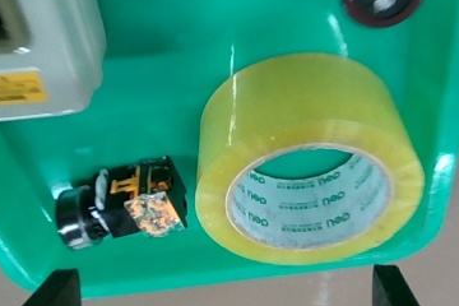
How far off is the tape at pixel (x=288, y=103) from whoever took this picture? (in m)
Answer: Roughly 0.221 m.
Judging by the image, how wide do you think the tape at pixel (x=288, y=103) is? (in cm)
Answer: I'd say 10.1 cm.
